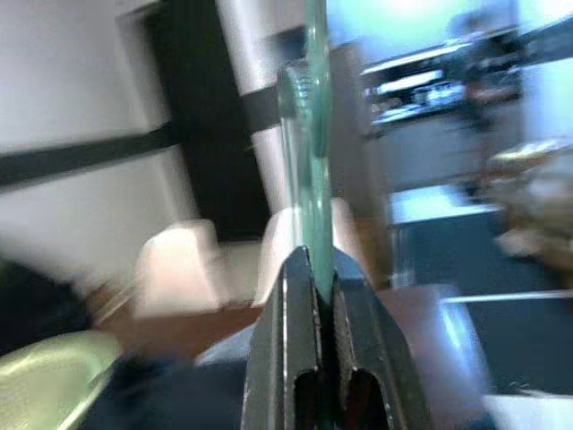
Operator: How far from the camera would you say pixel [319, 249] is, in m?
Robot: 0.085
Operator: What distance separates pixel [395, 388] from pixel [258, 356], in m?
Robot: 0.026
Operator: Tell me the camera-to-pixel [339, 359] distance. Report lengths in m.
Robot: 0.070
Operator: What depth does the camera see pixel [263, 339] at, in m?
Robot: 0.074
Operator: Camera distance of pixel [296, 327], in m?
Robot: 0.072
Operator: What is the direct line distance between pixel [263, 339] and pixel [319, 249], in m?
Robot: 0.024
